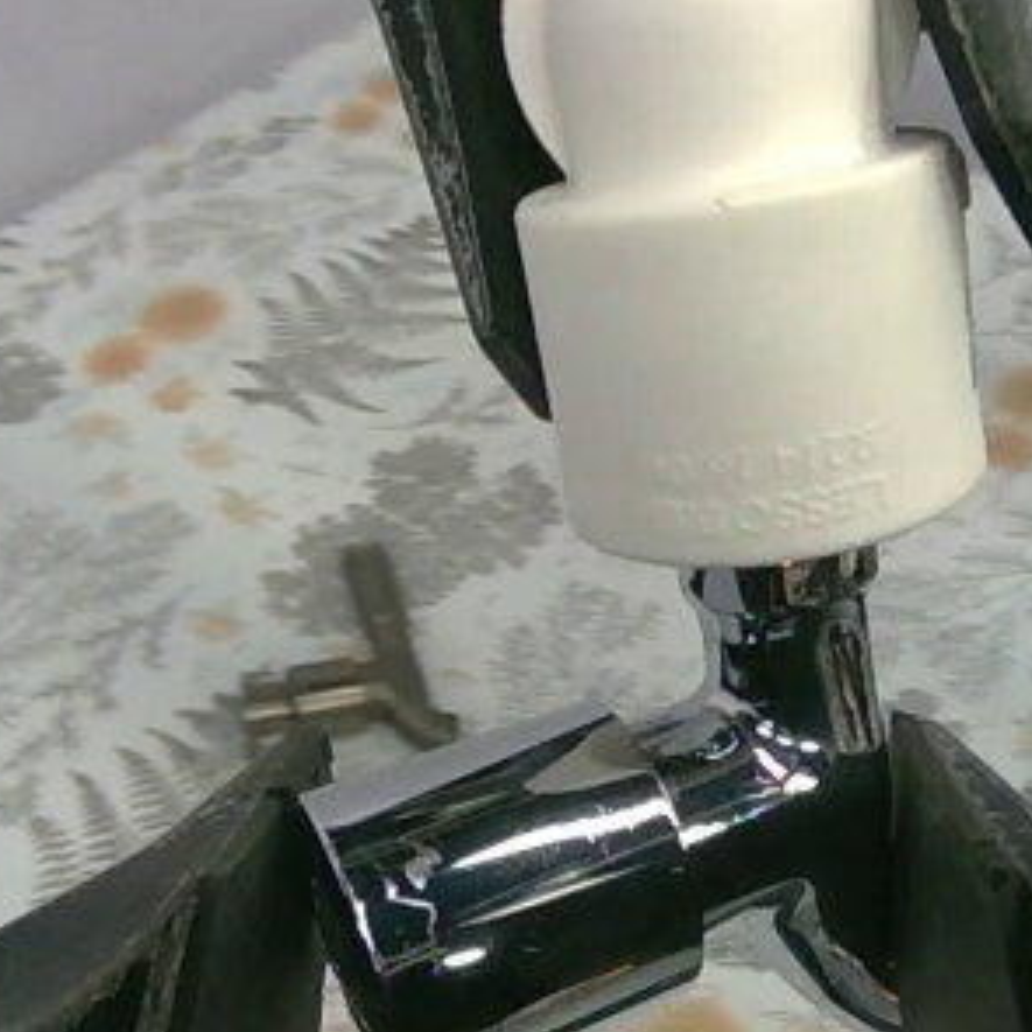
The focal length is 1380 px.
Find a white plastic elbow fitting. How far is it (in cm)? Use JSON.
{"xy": [729, 271], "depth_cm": 10.8}
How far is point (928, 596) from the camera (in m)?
0.574
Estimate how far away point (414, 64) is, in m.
0.126
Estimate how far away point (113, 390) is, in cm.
62.8
